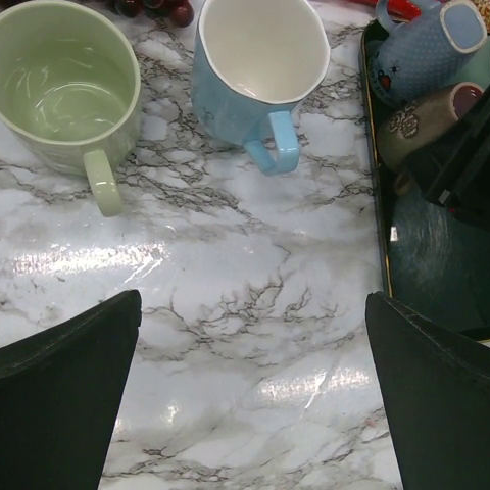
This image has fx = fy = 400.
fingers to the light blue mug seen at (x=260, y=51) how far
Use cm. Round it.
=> 19
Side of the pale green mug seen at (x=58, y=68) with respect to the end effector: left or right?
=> left
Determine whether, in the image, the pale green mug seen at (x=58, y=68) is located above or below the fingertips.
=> above
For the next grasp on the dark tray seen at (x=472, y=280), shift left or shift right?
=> right
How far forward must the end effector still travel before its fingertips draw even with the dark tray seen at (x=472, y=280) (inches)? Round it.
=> 6
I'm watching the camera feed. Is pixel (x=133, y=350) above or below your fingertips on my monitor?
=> below
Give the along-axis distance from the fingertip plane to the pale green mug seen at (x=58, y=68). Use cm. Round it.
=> 20
